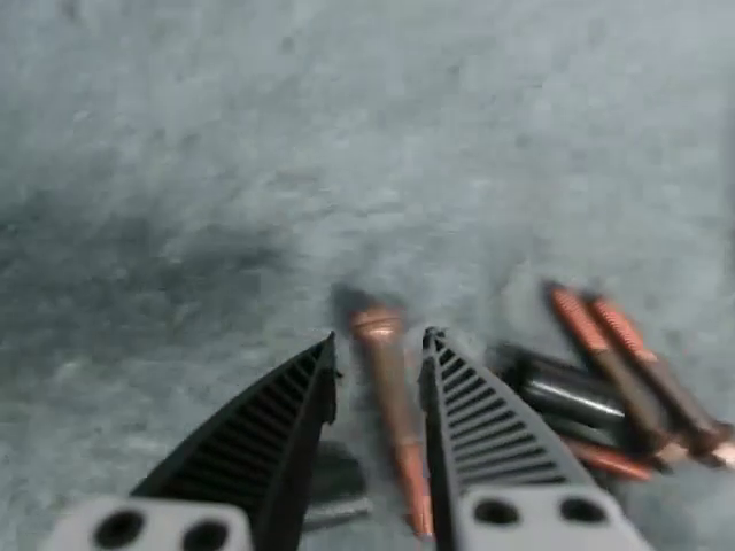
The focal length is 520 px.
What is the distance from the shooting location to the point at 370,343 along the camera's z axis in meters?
0.177

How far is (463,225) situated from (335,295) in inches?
2.29

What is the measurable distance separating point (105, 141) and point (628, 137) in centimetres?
21.3

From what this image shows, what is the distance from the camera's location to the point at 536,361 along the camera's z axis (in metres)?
0.184

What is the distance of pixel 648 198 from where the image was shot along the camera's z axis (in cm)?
22.2

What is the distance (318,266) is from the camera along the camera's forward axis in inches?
7.36

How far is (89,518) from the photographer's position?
71 millimetres

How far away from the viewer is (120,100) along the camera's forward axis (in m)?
0.190

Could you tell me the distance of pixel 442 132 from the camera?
212 millimetres

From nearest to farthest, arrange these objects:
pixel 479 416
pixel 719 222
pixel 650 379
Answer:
1. pixel 479 416
2. pixel 650 379
3. pixel 719 222

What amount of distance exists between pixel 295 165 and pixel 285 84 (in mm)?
35

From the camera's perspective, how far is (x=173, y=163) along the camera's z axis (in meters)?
0.187

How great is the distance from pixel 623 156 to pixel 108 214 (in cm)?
20.7

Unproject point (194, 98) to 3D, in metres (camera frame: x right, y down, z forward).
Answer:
(-0.065, -0.067, 0.195)

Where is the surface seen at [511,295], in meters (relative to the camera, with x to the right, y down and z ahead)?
(0.055, 0.008, 0.198)

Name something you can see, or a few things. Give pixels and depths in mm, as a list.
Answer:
- copper bolt (388, 413): 173 mm

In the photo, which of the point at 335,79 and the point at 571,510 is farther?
the point at 335,79
